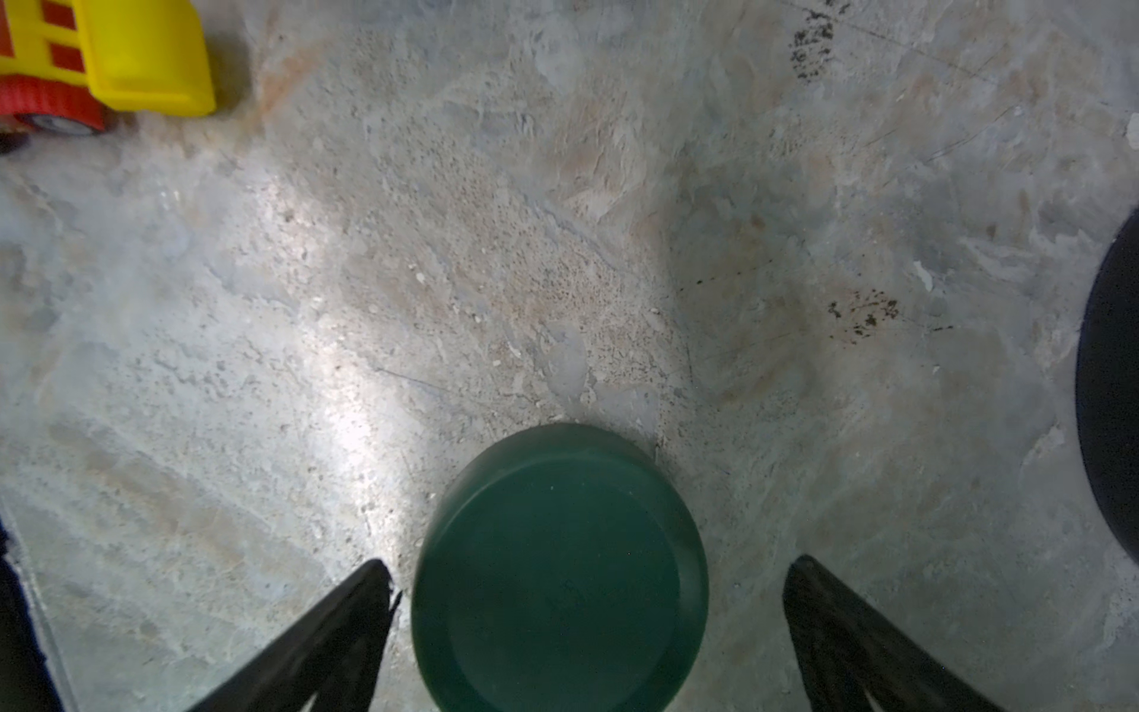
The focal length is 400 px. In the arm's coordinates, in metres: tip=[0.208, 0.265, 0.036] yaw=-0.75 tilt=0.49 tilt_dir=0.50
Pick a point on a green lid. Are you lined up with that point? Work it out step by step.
Green lid: pixel (559, 601)
Spot straight below the gripper: (577, 562)
Offset right in the image ≈ -0.005 m
Offset up in the image ≈ -0.010 m
Image right, in the arm's axes = (cos(yaw), sin(yaw)) = (cos(-0.75), sin(-0.75)) = (0.732, -0.682)
Image up, in the arm's axes = (-sin(yaw), cos(yaw)) = (0.682, 0.732)
Move = offset right * image right + offset up * image up = -0.005 * (0.732, -0.682) + (-0.010) * (0.682, 0.732) = (-0.010, -0.004) m
New position = tip + move = (0.208, 0.265) + (-0.010, -0.004) = (0.198, 0.261) m
Length of the move = sqrt((-0.010)^2 + (-0.004)^2) = 0.011 m
Lined up (within 0.02 m)? 0.011 < 0.02, so yes
